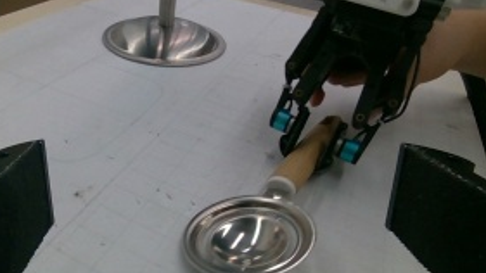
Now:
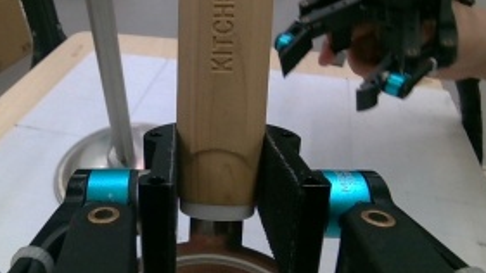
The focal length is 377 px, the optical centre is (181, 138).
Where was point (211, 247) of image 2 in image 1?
moved
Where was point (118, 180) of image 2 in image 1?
moved
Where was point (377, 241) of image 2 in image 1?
on the gripper
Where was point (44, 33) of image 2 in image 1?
out of view
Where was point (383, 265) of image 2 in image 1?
on the gripper
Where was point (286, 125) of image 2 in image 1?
hidden
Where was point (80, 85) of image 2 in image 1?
out of view
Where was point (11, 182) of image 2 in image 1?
[68, 29]
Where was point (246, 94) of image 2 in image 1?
moved
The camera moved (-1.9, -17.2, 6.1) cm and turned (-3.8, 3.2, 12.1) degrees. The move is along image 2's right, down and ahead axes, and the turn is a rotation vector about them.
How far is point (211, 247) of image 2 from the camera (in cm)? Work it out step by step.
Match in image 1: it moved, so can't triangulate
Estimated depth: about 9.2 cm
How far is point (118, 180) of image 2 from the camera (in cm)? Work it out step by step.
Match in image 1: it moved, so can't triangulate
Estimated depth: about 7.8 cm
